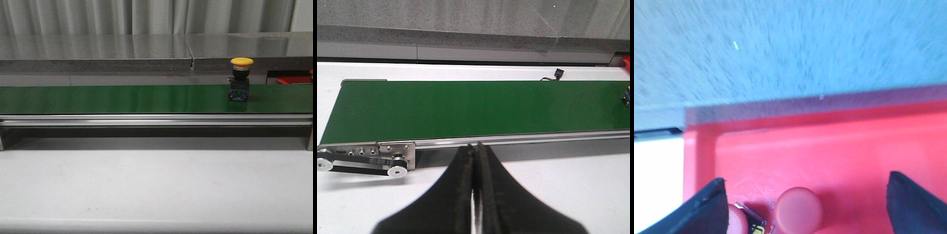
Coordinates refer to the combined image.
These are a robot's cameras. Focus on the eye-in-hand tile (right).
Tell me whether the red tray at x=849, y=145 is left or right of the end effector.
right
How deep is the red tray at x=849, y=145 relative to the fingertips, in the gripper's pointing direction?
approximately 0.174 m
